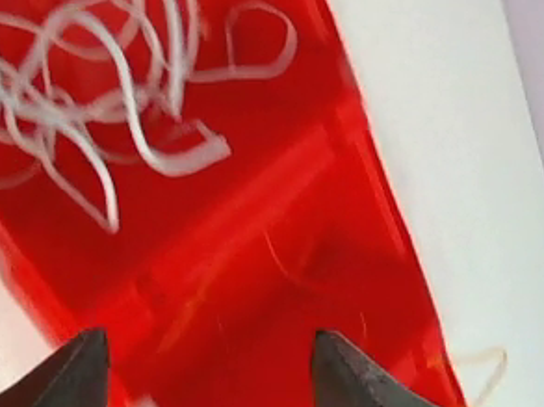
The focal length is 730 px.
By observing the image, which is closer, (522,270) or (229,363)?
(229,363)

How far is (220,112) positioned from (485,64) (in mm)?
214

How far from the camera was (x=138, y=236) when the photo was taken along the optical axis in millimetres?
235

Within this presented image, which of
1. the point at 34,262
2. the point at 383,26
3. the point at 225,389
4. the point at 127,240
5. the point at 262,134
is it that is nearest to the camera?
the point at 34,262

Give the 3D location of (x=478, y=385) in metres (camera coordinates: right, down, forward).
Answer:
(0.143, 0.127, 0.511)

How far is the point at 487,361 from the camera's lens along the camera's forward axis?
1.675ft

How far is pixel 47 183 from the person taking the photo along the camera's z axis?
26.4cm

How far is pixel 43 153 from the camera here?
0.264m

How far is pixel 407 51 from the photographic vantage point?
0.393 m

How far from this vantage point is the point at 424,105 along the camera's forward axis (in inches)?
16.17

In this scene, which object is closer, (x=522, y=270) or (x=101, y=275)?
(x=101, y=275)

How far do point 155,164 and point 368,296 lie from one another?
131 millimetres

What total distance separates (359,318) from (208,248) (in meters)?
0.112

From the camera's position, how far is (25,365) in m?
0.290

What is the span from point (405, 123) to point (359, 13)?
2.70 inches

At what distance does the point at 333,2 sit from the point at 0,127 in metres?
0.172

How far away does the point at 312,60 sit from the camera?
0.950 feet

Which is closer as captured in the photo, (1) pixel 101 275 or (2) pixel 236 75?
(1) pixel 101 275

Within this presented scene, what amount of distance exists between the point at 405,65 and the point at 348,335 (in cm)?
15.3

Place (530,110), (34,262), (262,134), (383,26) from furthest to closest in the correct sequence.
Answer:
(530,110) > (383,26) > (262,134) > (34,262)

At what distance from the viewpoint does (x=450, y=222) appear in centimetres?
44.9

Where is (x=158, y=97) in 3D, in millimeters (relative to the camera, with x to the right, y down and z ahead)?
(-45, -41, 289)

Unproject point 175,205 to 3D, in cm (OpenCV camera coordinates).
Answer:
(-3.2, 0.1, 24.2)
